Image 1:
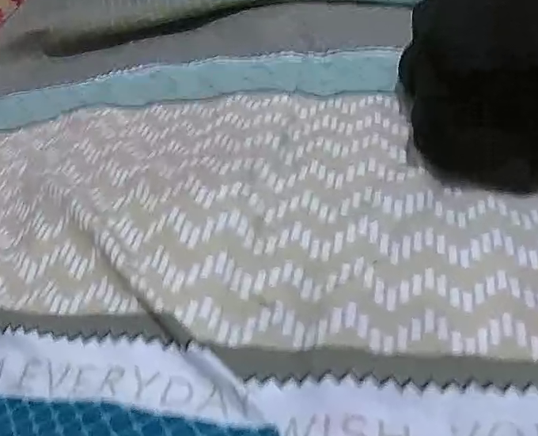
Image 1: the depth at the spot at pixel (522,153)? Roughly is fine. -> 37 cm.
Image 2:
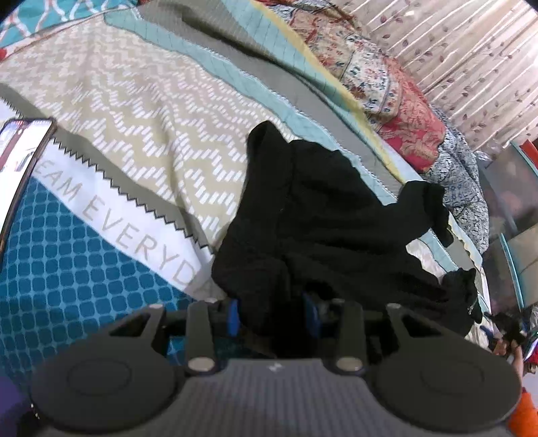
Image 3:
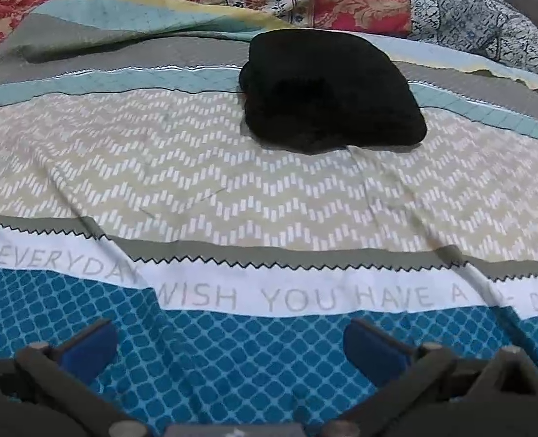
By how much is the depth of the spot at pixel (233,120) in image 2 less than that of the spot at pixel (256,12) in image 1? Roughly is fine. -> 36 cm.
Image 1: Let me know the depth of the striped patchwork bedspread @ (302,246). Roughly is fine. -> 34 cm.
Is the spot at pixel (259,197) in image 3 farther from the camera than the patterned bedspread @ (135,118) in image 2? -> Yes.
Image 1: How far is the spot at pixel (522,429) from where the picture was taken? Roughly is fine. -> 23 cm.
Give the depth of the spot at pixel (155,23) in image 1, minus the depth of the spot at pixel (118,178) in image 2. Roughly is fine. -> 52 cm.
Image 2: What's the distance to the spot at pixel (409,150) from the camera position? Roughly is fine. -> 63 cm.
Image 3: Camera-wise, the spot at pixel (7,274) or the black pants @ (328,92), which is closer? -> The spot at pixel (7,274).
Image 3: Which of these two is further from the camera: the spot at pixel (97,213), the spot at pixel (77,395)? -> The spot at pixel (97,213).
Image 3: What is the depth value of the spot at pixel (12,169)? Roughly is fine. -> 33 cm.
